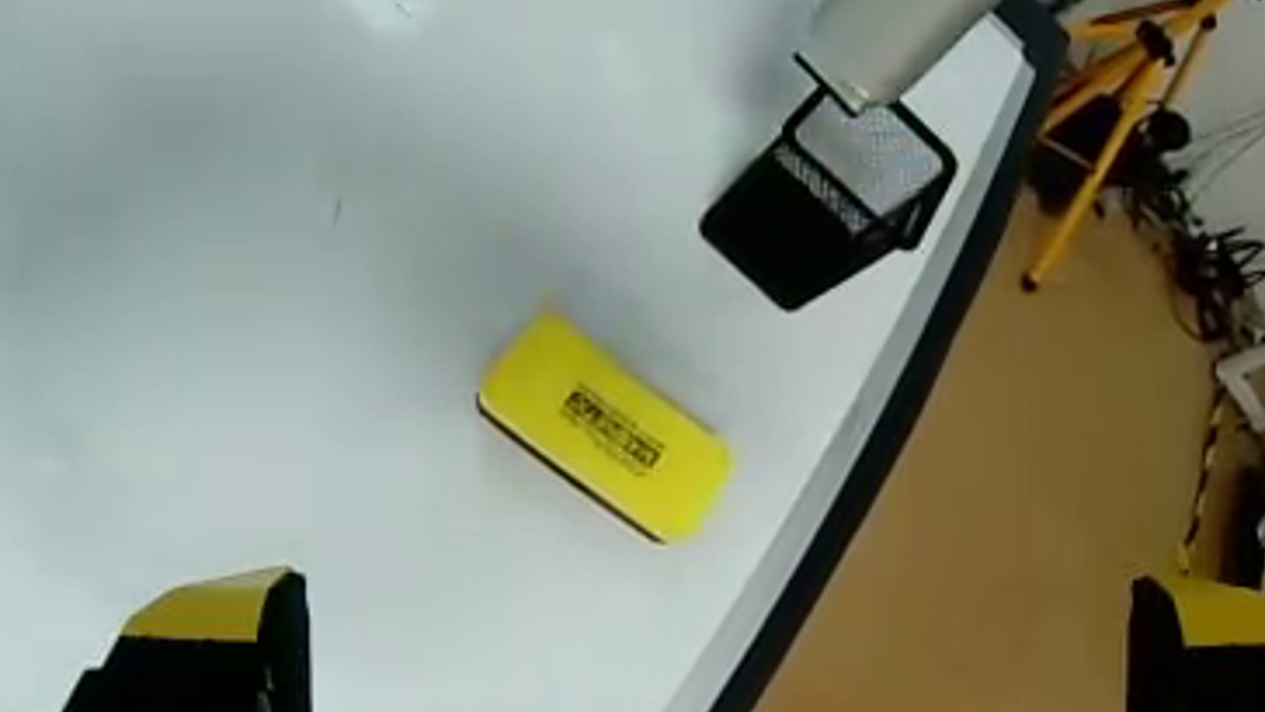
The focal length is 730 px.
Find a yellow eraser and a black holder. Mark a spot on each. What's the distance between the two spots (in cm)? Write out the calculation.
Yellow eraser: at (557, 394), depth ≈ 29.4 cm
Black holder: at (884, 182), depth ≈ 36.5 cm
Gap across the image ≈ 17.9 cm
Depth gap = 36.5 - 29.4 = 7.1 cm
Total distance = sqrt(gap across the image^2 + depth gap^2) = sqrt(17.9^2 + 7.1^2) = 19.3 cm
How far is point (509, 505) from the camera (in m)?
0.29
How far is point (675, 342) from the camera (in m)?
0.36
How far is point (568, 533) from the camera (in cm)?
29.7
